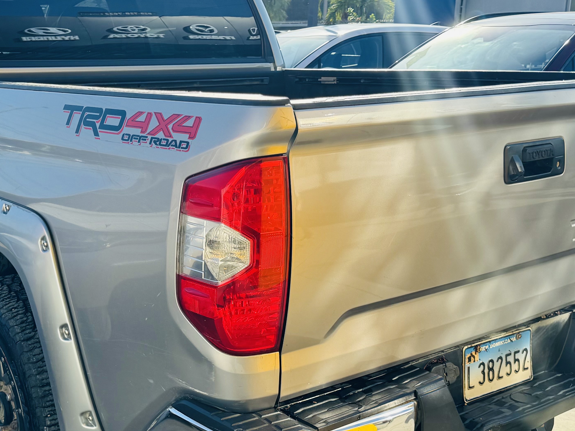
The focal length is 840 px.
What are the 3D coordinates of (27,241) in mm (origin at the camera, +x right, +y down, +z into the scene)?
(-714, 70, 2239)

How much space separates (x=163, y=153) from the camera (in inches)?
74.9

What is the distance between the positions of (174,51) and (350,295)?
209 centimetres

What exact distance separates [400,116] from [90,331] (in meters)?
0.95

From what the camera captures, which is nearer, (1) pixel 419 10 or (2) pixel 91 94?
(2) pixel 91 94

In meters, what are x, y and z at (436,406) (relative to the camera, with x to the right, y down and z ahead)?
(0.36, 0.47, 2.09)

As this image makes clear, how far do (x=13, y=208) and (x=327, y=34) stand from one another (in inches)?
259

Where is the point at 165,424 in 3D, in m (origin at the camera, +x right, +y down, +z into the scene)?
(-0.29, 0.50, 1.99)

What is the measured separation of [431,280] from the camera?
7.20 feet

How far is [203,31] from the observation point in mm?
3885

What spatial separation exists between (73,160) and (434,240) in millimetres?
946

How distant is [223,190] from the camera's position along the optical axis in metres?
1.80

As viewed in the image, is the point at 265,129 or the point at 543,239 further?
the point at 543,239

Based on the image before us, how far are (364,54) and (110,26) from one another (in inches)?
210

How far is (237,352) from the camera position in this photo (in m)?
1.87

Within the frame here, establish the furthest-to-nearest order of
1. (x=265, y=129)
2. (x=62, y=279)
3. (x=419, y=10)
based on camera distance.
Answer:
(x=419, y=10)
(x=62, y=279)
(x=265, y=129)

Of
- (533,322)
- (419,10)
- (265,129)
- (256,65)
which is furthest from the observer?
(419,10)

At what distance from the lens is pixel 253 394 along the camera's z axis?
74.5 inches

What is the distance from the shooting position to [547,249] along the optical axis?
251 cm

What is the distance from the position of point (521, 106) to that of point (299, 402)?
3.16 feet

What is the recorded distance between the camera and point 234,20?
4028mm

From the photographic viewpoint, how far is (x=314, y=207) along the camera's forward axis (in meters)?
1.87

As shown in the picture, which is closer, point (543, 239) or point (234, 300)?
point (234, 300)
